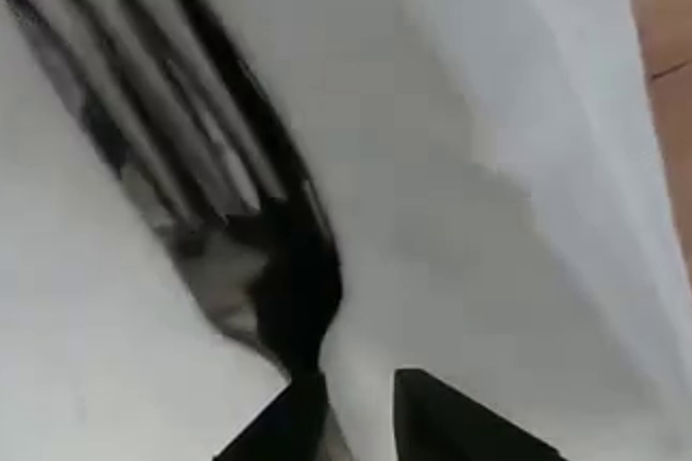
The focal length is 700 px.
What's the along-axis gap between the gripper tips and the silver fork near x=196, y=146? In inches, please.
Answer:
0.5 inches
which direction should the robot hand go, and how much, to face the silver fork near x=196, y=146 straight on
In inches, please.
Answer:
left 1.0 inches / up 1.5 inches
